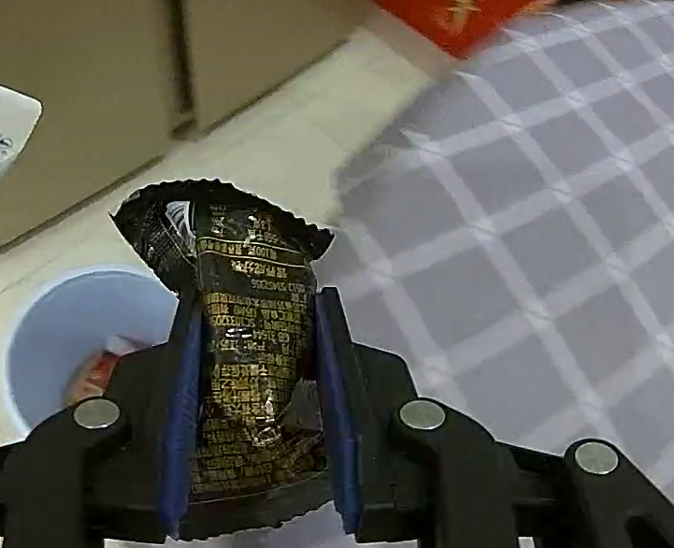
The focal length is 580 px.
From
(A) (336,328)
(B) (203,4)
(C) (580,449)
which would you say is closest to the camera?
(C) (580,449)

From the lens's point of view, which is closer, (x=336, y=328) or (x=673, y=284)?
(x=336, y=328)

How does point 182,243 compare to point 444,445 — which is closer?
point 444,445

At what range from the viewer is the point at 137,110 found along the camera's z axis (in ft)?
2.828

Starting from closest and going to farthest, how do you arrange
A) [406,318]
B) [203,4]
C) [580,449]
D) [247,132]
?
[580,449], [406,318], [203,4], [247,132]

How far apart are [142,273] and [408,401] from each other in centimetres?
59.4

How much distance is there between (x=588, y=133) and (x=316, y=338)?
0.156 metres

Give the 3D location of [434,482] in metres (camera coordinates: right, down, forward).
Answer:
(0.013, 0.028, 0.074)

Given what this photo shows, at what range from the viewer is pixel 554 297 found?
175 mm

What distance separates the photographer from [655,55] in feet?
0.790

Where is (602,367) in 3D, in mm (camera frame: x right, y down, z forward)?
(83, 32, 166)

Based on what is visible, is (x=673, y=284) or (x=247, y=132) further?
(x=247, y=132)

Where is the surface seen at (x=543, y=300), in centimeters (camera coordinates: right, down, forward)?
(6.5, 1.0, 17.4)

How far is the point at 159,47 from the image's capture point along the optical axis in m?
0.807

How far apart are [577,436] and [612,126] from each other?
12.7cm

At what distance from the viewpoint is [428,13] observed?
3.877 feet

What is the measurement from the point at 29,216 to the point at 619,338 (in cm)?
90.7

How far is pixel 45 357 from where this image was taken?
66.1 cm

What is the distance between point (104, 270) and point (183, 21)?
41.4 centimetres

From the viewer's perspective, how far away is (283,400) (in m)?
0.108

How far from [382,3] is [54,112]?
33.44 inches

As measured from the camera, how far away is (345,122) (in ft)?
3.642

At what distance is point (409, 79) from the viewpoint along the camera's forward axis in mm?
1187
